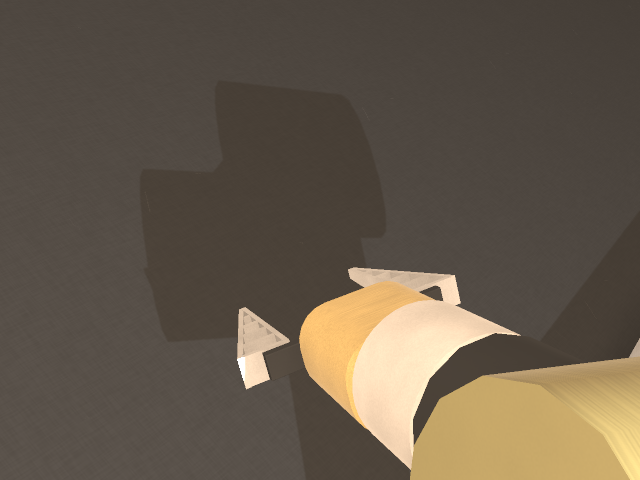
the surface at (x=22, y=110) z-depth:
668 millimeters
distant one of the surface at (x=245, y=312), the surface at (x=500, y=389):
the surface at (x=245, y=312)
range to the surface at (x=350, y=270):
471 millimeters
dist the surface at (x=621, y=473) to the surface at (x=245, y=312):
305 millimeters
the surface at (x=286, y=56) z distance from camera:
910 millimeters
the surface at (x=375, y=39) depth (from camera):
1034 millimeters
